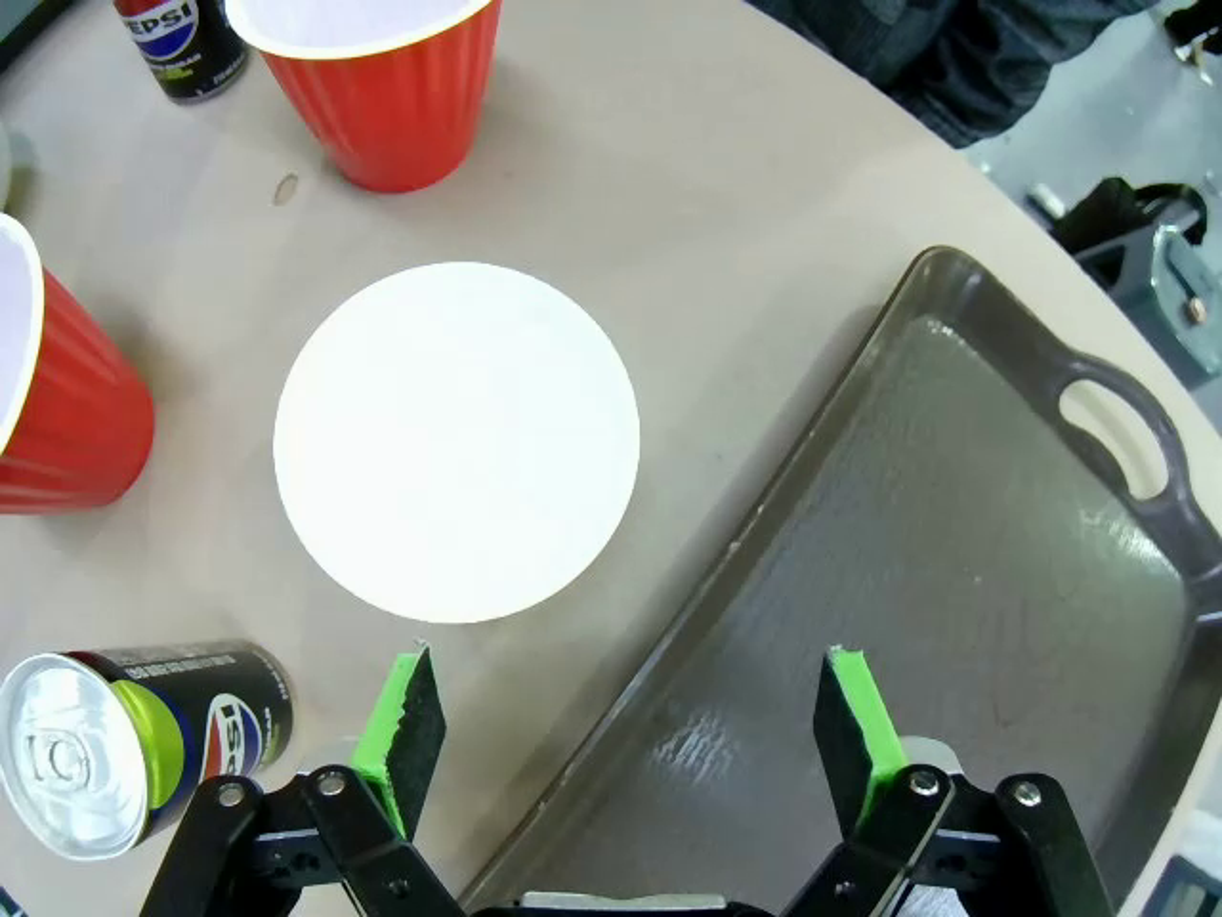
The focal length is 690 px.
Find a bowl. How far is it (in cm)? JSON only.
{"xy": [457, 442], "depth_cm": 20.4}
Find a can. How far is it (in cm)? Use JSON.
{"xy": [134, 736], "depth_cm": 12.0}
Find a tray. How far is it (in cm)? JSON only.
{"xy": [993, 575], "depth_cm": 26.8}
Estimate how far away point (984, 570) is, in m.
0.267
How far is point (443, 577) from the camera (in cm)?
19.6
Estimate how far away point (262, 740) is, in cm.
19.5
